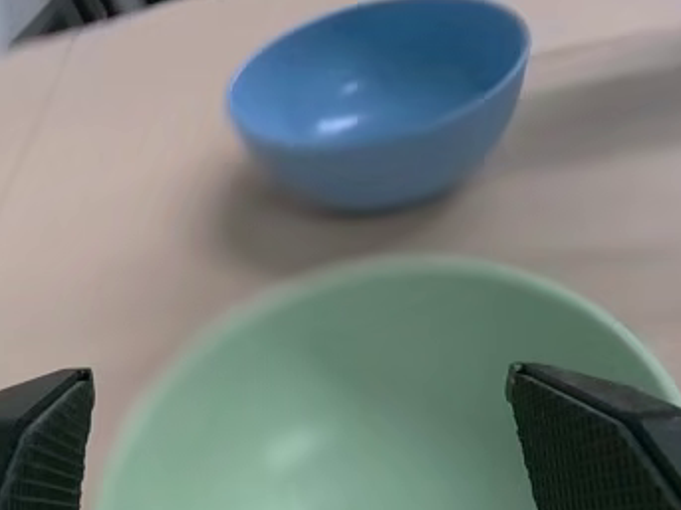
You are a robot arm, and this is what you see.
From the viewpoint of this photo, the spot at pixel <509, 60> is 36 cm away.
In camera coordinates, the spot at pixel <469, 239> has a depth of 34 cm.
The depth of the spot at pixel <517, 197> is 36 cm.
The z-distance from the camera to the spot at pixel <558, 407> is 9 cm.
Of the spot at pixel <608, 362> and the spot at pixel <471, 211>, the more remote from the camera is the spot at pixel <471, 211>.
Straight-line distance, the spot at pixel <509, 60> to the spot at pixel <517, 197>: 6 cm.
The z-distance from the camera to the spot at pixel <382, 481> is 24 cm.
